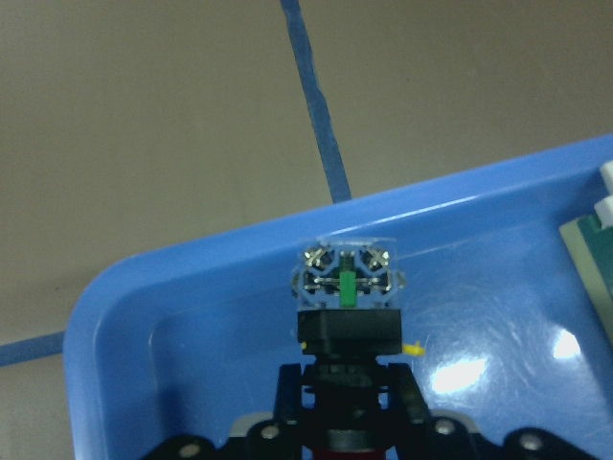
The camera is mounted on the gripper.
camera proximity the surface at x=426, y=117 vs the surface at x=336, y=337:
The surface at x=336, y=337
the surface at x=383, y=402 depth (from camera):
15.6cm
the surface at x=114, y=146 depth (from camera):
23.7cm
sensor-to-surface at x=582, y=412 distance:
19.6cm
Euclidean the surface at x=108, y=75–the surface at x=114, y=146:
4.7cm
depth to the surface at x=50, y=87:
25.1cm
